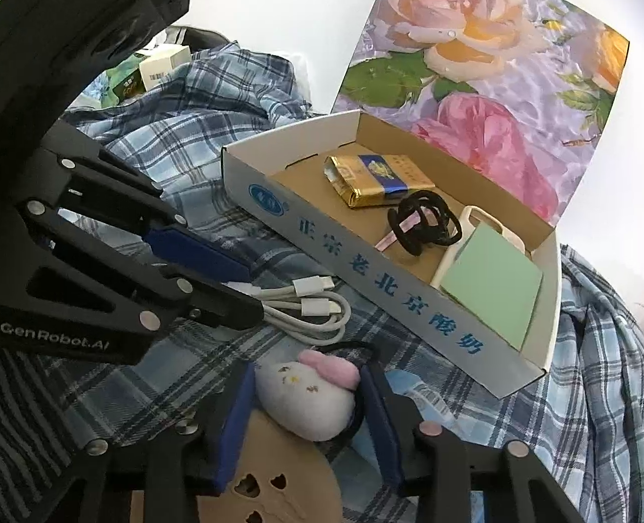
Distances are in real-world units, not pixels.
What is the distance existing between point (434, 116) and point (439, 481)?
1.075 ft

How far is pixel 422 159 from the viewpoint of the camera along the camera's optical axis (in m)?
0.286

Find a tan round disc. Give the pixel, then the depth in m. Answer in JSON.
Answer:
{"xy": [265, 522], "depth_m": 0.074}

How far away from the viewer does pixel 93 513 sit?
3.3 centimetres

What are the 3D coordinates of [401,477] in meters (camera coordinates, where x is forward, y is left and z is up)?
(0.058, -0.020, -0.050)

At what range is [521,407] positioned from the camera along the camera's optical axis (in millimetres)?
142

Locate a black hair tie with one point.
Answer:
(305, 392)

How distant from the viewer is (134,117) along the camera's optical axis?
10.72 inches

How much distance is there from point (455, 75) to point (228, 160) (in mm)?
252

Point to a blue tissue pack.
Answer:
[405,392]

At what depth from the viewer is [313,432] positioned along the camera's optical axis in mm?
93

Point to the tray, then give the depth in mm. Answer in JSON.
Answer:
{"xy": [405, 297], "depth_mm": 154}

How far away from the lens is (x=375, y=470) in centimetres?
10.9

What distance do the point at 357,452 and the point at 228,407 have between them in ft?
0.210

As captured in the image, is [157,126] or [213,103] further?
[213,103]

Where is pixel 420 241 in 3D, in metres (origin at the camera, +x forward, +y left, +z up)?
(0.220, -0.073, 0.016)

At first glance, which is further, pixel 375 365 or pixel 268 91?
pixel 268 91

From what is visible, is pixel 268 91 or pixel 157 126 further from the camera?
pixel 268 91

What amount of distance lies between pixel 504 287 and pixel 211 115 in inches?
12.05

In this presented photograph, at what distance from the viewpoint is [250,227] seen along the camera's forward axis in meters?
0.204

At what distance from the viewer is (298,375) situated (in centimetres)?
10.5
